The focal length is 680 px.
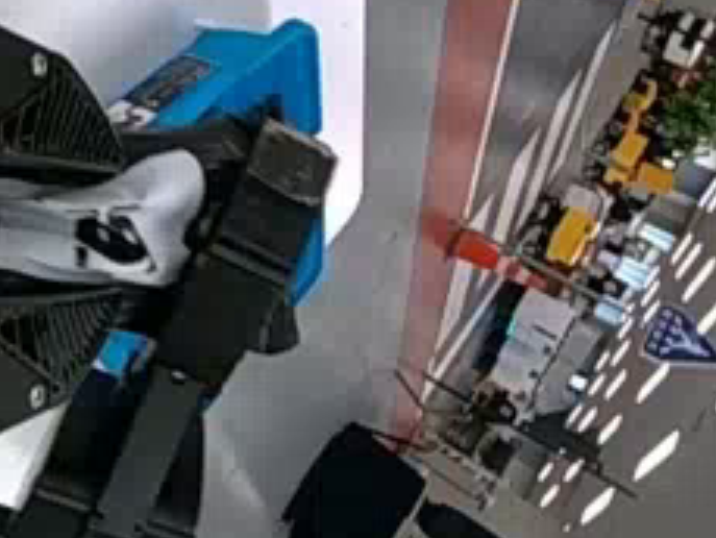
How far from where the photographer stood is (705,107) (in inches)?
317.74

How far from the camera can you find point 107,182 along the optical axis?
195mm

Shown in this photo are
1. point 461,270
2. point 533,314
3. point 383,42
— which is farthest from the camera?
point 533,314

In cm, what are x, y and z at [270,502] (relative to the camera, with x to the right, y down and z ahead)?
(-56.1, 147.8, 437.3)

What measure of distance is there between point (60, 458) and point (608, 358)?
8490mm

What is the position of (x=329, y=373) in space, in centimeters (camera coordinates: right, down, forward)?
(-17.0, 61.6, 405.1)

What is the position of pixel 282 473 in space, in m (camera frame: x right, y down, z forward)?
(-0.472, 1.274, 4.285)

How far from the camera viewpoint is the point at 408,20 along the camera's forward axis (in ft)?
8.570

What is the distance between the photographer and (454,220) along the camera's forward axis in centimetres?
477.6

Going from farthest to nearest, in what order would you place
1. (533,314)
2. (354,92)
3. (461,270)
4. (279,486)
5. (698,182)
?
1. (698,182)
2. (533,314)
3. (461,270)
4. (279,486)
5. (354,92)

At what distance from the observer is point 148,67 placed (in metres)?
0.439

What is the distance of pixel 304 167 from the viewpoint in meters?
0.203

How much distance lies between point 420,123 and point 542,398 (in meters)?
5.748

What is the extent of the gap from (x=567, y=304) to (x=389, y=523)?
380.6 centimetres

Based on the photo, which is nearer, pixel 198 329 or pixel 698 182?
pixel 198 329

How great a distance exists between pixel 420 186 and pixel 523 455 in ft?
16.867

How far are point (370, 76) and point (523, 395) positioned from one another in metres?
6.104

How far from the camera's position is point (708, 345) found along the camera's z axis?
15.079 ft

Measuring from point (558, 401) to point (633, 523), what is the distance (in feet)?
6.633

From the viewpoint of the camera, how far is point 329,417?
179.55 inches

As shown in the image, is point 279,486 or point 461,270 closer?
point 279,486

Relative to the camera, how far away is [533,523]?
7.472 metres
